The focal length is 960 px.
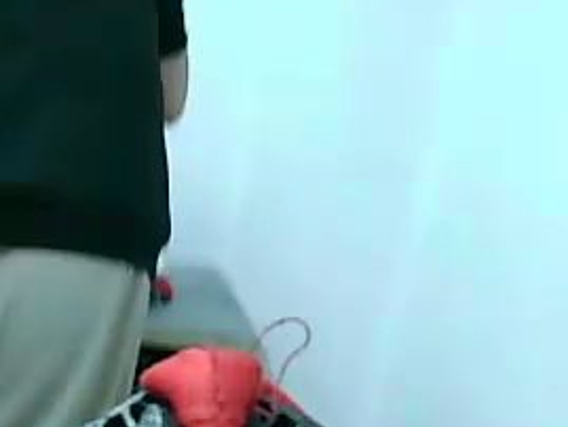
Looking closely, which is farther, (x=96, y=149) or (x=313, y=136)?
(x=313, y=136)

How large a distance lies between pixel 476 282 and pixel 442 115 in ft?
0.90

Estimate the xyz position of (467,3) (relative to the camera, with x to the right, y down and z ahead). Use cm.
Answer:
(26.8, -30.7, 143.1)

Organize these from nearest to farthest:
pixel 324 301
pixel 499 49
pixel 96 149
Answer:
pixel 96 149 → pixel 499 49 → pixel 324 301

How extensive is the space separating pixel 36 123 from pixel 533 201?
0.71m

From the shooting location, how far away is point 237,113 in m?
1.79

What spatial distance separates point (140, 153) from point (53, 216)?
0.11m

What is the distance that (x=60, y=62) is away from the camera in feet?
2.52

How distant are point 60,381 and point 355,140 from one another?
3.124 ft

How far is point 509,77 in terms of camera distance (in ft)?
4.33

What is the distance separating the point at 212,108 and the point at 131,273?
3.254ft

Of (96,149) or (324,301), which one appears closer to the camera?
(96,149)

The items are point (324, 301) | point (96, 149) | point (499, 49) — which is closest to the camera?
point (96, 149)

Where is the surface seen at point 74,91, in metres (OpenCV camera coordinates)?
(-0.170, -0.098, 0.776)

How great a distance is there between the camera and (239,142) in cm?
178.9

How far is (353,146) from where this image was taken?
162.7 centimetres

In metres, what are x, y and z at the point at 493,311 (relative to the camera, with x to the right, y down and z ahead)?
(0.278, 0.131, 1.291)

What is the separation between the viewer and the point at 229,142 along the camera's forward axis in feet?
5.79

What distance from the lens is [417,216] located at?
148.2 cm

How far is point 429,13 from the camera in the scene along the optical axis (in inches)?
59.50

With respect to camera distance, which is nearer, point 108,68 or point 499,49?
point 108,68

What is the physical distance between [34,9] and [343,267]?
0.96 meters

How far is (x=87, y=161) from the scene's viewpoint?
2.554 ft
